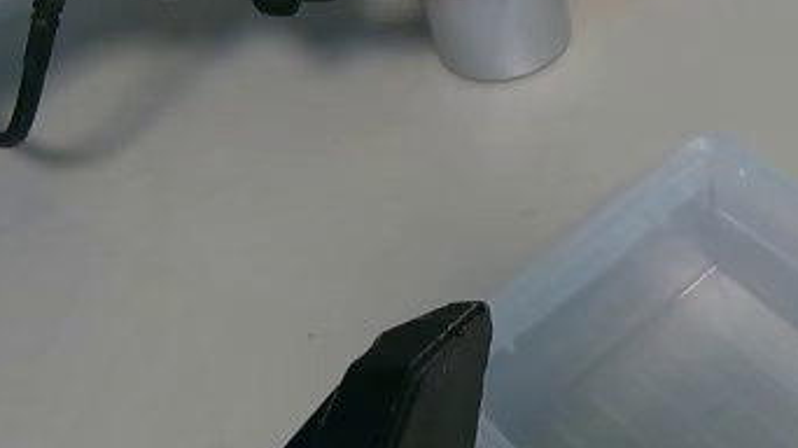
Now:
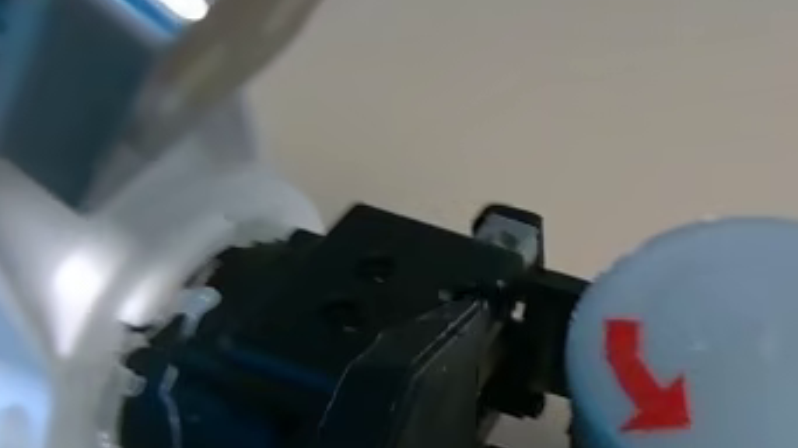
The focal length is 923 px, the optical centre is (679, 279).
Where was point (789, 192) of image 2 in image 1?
out of view
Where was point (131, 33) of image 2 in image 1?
out of view
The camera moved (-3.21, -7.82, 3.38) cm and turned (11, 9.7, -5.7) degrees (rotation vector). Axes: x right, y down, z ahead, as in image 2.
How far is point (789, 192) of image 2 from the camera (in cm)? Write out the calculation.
Same point in image 1: out of view, so can't triangulate
Depth ≈ 45.7 cm
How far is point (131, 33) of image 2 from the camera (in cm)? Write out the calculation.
Same point in image 1: out of view, so can't triangulate
Depth ≈ 11.8 cm
